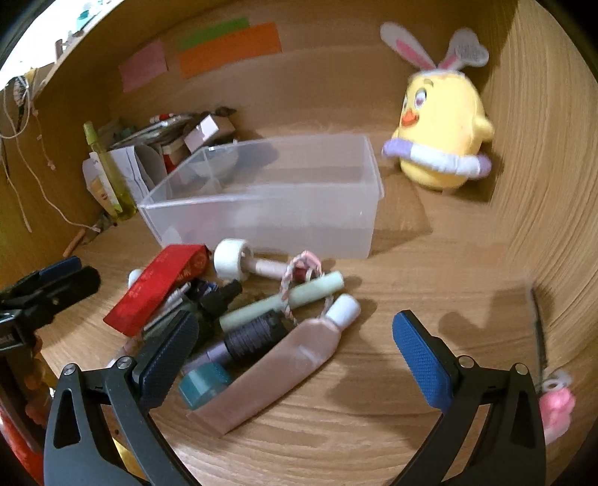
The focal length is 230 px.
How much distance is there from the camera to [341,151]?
29.6cm

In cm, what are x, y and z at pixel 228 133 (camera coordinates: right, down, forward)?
(-12.6, -22.0, 39.1)

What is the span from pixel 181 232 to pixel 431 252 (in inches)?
10.90

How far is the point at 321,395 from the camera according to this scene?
0.446 feet

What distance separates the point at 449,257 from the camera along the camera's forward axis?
0.203m

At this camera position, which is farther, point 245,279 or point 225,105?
point 225,105

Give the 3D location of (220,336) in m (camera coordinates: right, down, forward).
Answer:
(-0.061, 0.072, 0.174)

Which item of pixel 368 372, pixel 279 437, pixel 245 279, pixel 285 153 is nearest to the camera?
pixel 279 437

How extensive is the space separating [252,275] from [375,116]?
341 mm

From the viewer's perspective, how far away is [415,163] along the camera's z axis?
24.5cm

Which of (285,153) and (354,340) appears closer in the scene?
(354,340)

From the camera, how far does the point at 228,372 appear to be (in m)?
0.152

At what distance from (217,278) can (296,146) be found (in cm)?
20.6

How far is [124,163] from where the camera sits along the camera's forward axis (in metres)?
0.310

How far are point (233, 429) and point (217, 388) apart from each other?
38 mm

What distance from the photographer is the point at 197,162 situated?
1.048 feet

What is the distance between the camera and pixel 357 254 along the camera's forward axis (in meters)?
0.219

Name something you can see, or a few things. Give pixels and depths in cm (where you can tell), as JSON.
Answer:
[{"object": "pale green tube", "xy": [264, 308]}, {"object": "red flat packet", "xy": [157, 292], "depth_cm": 18.2}, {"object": "empty clear plastic bin", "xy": [269, 197]}, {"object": "white-capped roller", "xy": [234, 259], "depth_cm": 20.0}, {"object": "yellow bunny-eared chick plush", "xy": [441, 142], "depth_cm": 21.1}, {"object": "pink squeeze tube", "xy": [283, 366], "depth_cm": 14.0}]
